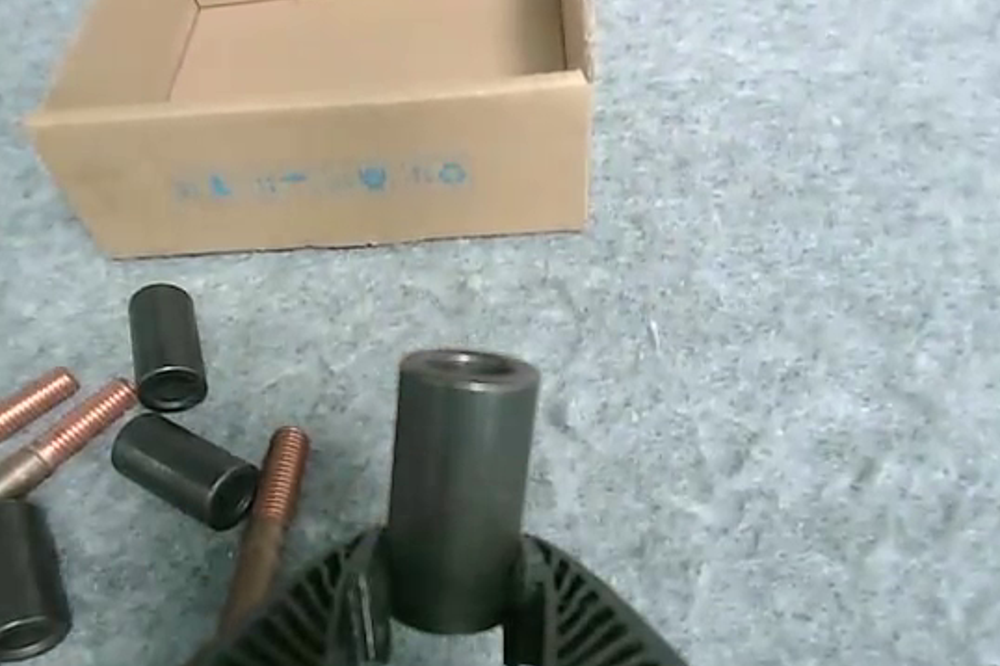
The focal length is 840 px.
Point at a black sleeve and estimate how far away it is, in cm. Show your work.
Position in the image: (463, 480)
Opposite edges: (438, 632), (472, 350)
Apparent size = √((472 - 438)² + (632 - 350)²) = 284 px
True size ≈ 3.8 cm
Depth = focal length · true size / apparent size = 840 · 3.8 / 284 = 11.2 cm
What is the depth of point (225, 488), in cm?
19.8
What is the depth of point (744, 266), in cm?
23.9
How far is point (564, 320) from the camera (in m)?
0.233
